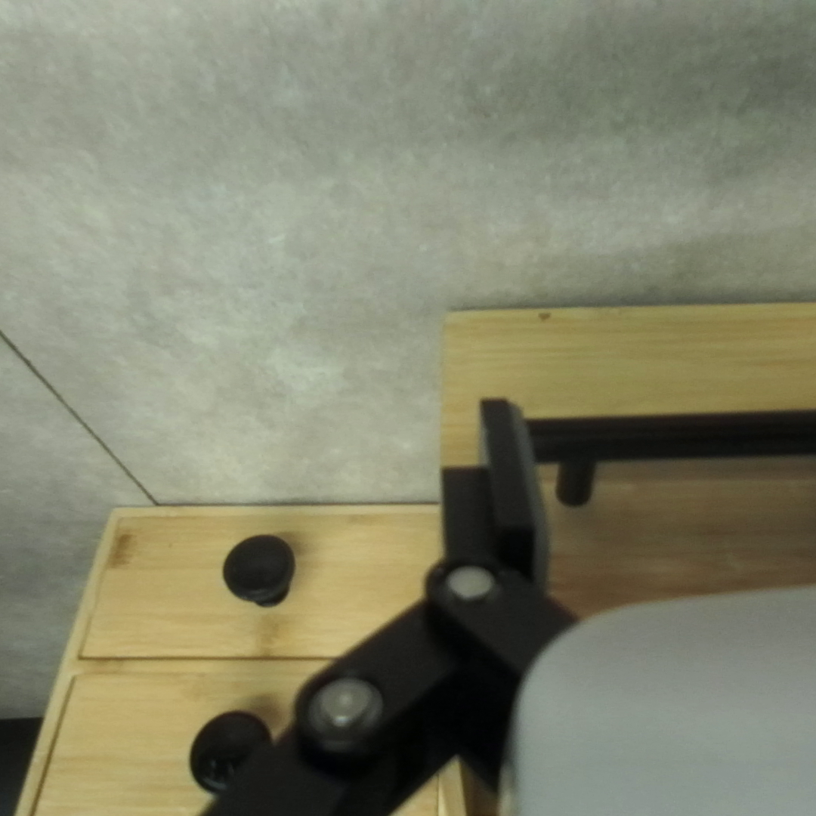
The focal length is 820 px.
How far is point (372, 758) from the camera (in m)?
0.094
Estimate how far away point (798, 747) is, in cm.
6.7
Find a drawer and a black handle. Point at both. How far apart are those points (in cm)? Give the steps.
Drawer: pixel (168, 613), depth: about 37.4 cm
Black handle: pixel (258, 567), depth: about 36.1 cm
Gap in the image plane: about 5.0 cm
Depth gap = 37.4 - 36.1 = 1.3 cm
Distance = sqrt(gap in the image plane^2 + depth gap^2) = sqrt(5.0^2 + 1.3^2) = 5.2 cm
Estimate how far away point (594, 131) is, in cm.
23.0
